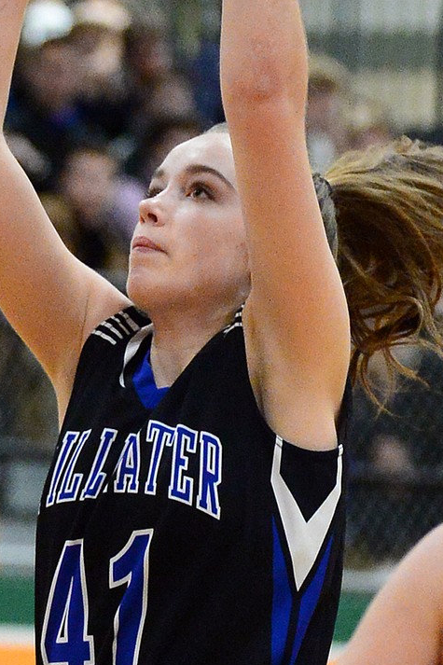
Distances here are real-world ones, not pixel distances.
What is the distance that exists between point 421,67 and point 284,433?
22.9m

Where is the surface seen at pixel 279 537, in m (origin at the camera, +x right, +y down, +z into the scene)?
(0.08, 0.28, 5.59)

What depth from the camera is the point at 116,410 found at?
587cm

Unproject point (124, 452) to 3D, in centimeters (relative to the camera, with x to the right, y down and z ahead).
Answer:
(-14, 17, 572)

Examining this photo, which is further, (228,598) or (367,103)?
(367,103)

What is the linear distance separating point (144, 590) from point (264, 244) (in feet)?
1.66

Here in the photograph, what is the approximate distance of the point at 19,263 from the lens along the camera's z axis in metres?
6.24

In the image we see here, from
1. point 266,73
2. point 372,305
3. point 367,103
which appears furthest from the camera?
point 367,103

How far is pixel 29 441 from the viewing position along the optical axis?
1689cm

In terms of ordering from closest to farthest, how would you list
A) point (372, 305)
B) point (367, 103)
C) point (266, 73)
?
point (266, 73) → point (372, 305) → point (367, 103)

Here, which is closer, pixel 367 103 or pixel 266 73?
pixel 266 73

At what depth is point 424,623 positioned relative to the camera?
413cm

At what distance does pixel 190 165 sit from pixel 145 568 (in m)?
0.75

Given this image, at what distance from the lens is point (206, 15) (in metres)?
30.4

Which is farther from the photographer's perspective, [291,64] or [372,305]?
[372,305]

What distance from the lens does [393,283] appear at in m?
6.42

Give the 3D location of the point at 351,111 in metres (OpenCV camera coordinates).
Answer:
(0.74, -1.26, 23.55)

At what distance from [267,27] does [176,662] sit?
85 cm

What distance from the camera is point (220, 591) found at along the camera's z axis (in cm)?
553

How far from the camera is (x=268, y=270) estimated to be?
5.49 metres

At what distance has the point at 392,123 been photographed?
25297 millimetres

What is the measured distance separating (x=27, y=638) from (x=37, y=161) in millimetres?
5119

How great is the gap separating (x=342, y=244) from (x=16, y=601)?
32.8 feet
